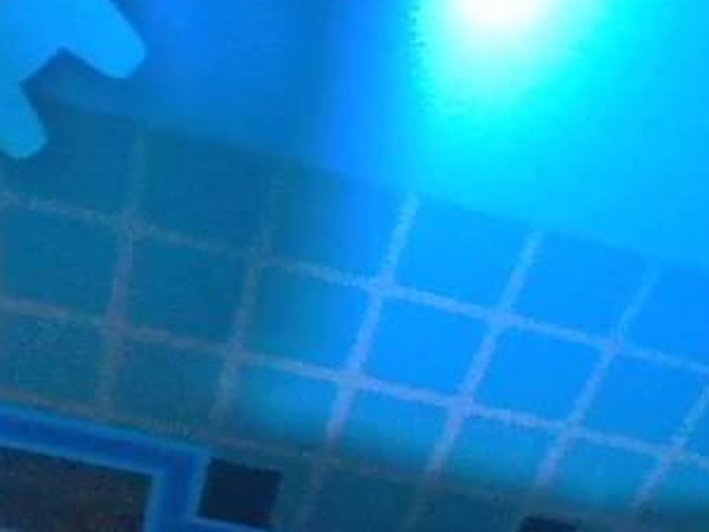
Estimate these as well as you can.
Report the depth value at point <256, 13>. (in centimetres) approximately 23.9 cm
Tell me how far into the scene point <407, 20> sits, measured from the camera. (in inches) approximately 9.4 in
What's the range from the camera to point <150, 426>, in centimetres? approximately 30.2 cm
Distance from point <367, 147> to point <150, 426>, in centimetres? approximately 11.9 cm
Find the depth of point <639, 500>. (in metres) approximately 0.317 m
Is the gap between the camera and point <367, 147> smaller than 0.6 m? yep
